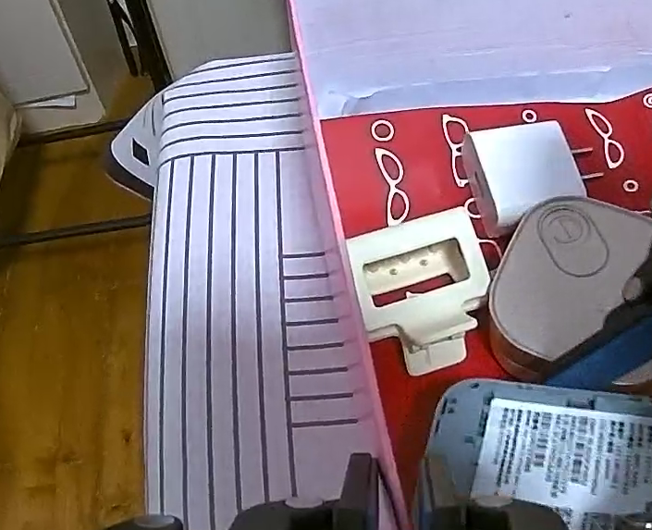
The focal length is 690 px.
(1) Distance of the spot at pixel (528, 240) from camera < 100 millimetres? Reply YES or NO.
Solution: NO
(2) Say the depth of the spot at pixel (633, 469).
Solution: around 187 millimetres
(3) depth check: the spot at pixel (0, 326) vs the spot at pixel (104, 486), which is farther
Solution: the spot at pixel (0, 326)
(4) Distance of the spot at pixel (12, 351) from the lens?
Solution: around 1046 millimetres
